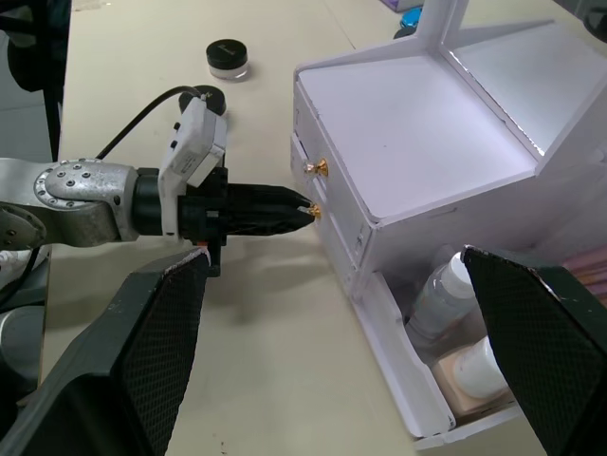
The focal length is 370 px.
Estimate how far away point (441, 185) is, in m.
0.232
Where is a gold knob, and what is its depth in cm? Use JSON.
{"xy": [321, 168], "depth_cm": 27.6}
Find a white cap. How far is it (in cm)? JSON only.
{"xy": [456, 280], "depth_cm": 20.9}
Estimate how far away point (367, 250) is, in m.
0.235
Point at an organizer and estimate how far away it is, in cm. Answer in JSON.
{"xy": [443, 138], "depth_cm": 25.7}
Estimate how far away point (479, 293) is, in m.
0.097
